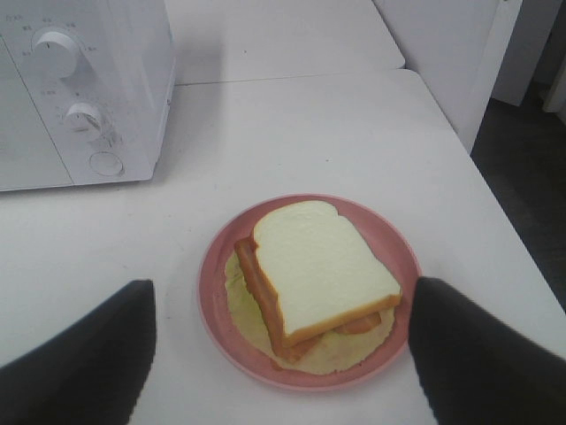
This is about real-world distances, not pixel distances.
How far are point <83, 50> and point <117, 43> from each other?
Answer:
around 34 mm
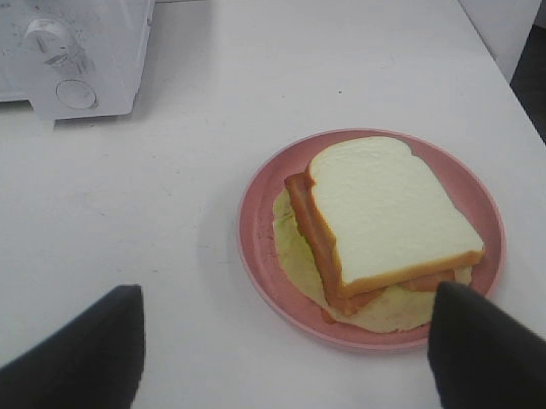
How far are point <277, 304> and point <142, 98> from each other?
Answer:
around 300 mm
